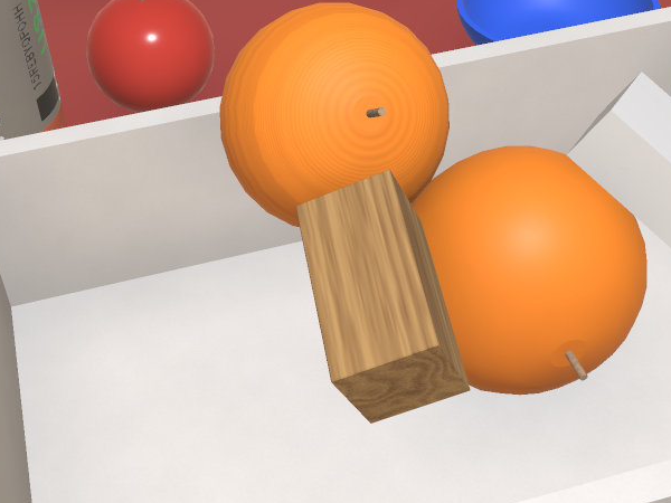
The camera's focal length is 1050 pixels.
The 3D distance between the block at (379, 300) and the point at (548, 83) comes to 165 millimetres.
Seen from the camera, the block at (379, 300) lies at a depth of 291 millimetres.
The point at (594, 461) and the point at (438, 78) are 136 millimetres apart.
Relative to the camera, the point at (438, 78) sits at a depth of 337 millimetres.
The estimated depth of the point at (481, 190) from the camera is 329 millimetres.
